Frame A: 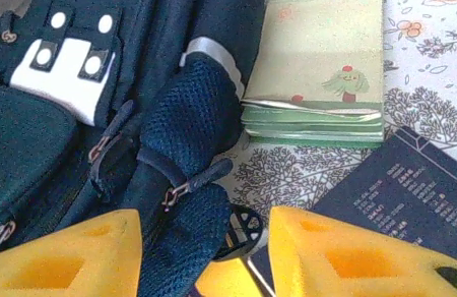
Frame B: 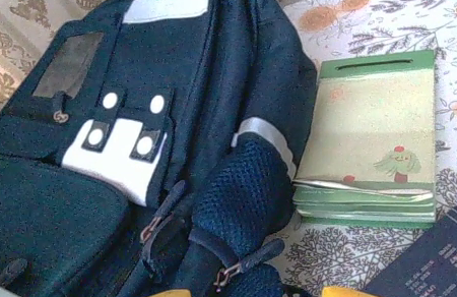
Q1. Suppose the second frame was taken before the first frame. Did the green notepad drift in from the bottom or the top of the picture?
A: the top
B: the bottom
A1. B: the bottom

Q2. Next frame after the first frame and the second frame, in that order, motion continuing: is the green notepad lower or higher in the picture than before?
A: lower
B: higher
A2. A: lower

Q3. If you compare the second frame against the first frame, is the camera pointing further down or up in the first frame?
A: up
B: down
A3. B: down

